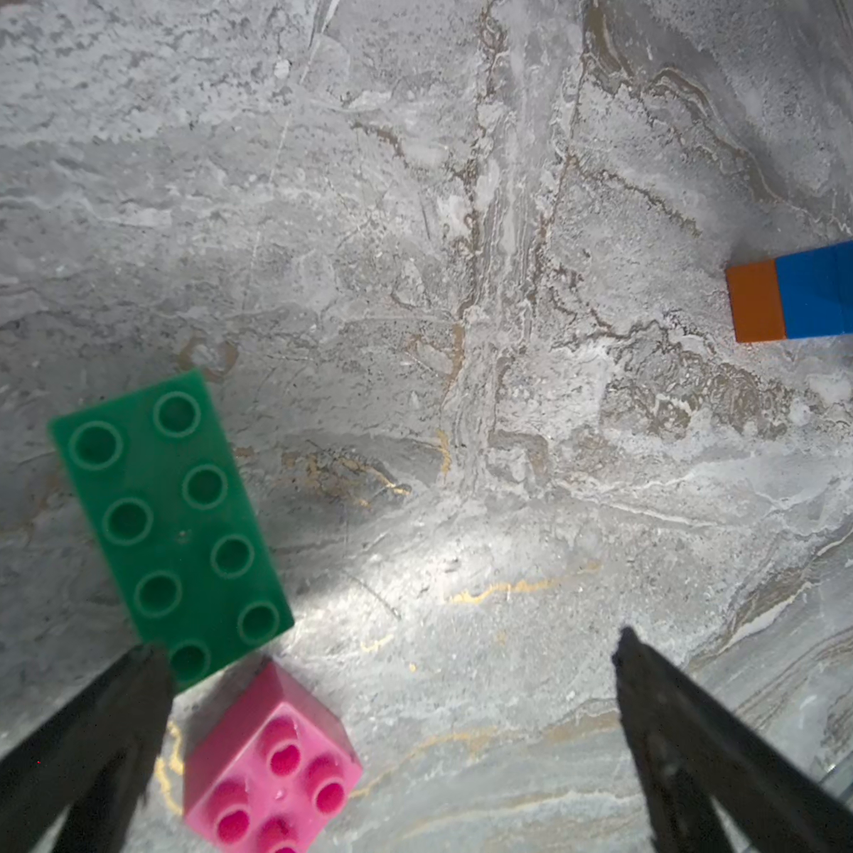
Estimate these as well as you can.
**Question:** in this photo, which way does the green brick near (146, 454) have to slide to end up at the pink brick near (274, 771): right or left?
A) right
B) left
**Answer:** A)

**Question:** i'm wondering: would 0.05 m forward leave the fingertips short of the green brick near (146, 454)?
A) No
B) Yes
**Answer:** A)

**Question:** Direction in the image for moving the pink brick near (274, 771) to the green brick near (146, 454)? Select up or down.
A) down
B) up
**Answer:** B)

